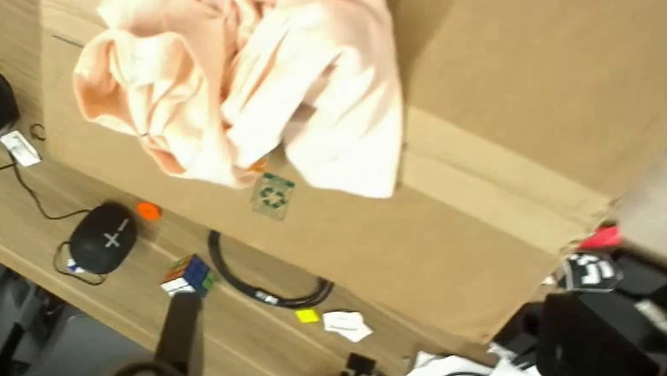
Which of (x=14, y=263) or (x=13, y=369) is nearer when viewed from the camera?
(x=14, y=263)

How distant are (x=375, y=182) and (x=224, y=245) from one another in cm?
60.5

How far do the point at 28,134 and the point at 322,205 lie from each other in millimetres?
698

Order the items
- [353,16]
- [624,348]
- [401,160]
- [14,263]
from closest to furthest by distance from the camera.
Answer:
[624,348] → [353,16] → [401,160] → [14,263]

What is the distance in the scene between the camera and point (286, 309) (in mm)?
1107

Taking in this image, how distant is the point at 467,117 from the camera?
1.497 ft

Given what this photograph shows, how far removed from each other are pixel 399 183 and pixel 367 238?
0.071m

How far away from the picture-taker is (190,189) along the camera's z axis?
580 millimetres

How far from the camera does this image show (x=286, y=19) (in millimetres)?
381

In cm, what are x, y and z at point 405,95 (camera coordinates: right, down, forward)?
(5.0, -6.4, 45.8)

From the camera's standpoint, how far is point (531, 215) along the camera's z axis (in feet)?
1.619

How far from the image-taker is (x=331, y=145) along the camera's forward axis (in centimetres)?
46.0

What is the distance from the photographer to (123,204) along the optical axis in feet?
3.483

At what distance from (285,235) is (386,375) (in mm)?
644

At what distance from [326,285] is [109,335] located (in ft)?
3.575

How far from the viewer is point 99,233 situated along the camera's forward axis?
1006 millimetres

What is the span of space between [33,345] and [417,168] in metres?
1.856

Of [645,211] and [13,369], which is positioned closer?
[645,211]

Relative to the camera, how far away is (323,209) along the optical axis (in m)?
0.549

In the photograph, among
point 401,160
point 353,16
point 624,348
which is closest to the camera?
point 624,348

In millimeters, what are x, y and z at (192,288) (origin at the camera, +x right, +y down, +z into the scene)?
(-244, 173, 1060)

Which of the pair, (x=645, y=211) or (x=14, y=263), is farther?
(x=14, y=263)

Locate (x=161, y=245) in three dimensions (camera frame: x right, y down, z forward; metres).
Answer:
(-0.308, 0.104, 1.098)
